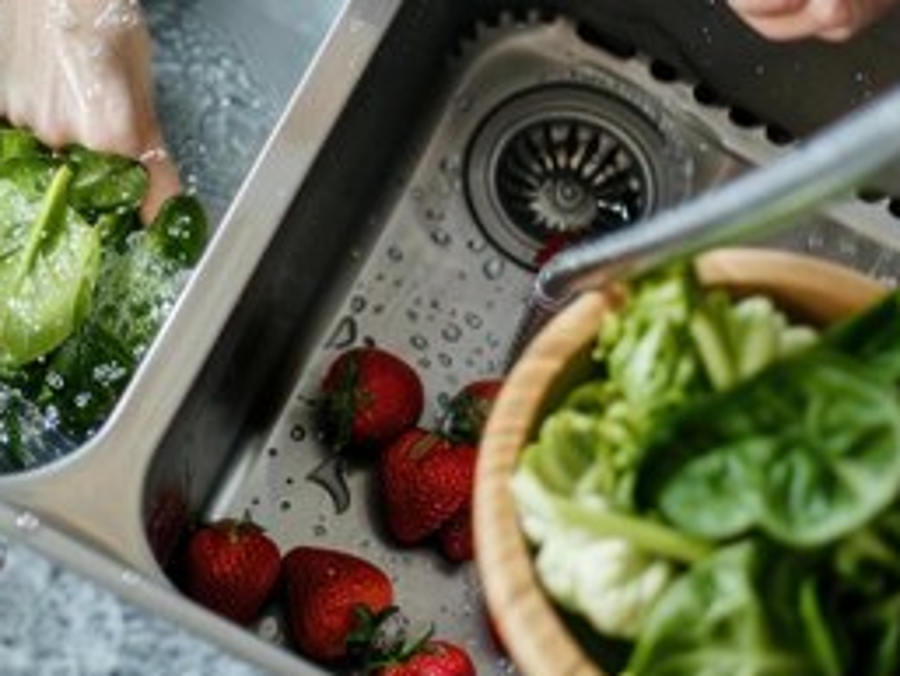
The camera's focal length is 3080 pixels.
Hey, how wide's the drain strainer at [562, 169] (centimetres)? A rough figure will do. 8 centimeters.
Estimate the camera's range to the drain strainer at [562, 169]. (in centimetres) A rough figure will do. 131 centimeters.
